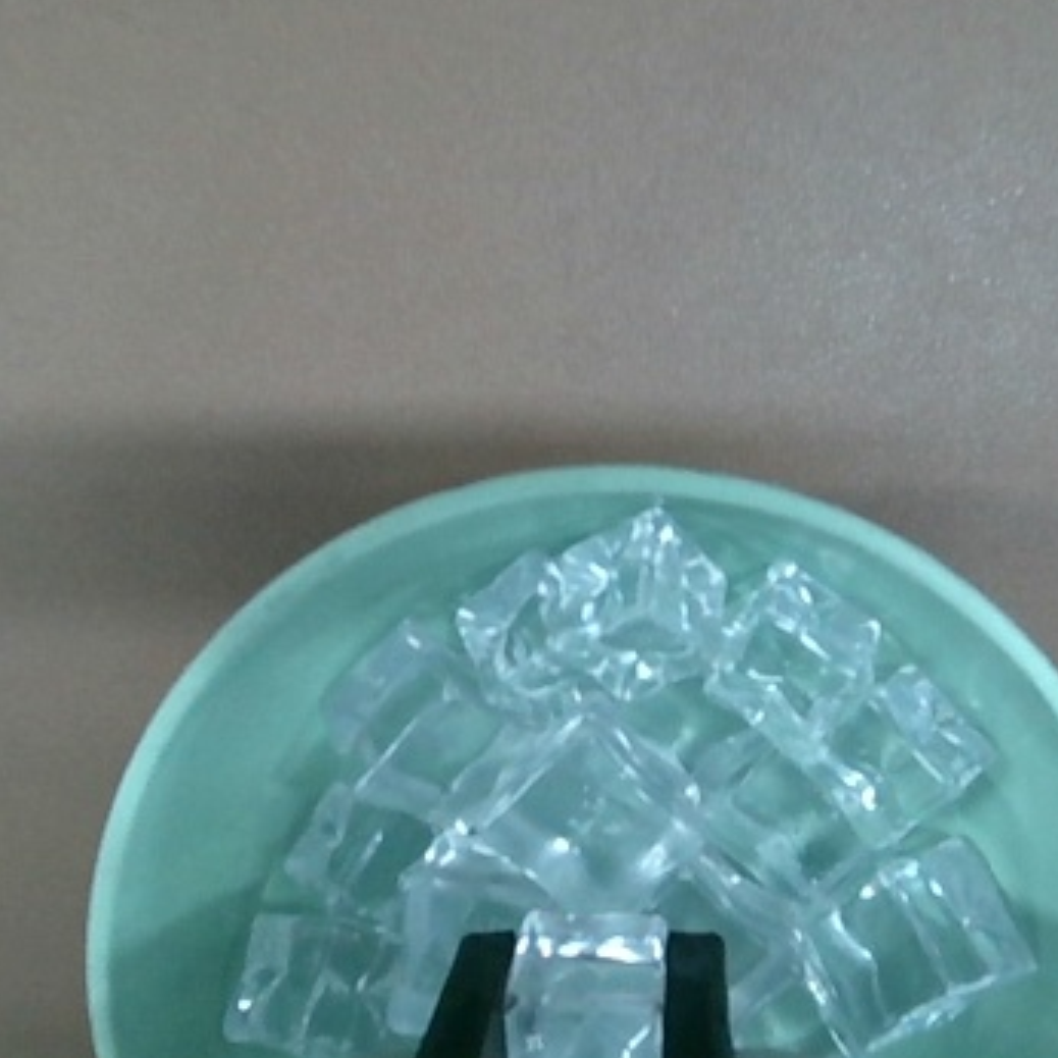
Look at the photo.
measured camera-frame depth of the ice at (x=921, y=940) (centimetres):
17
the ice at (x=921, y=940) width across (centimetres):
3
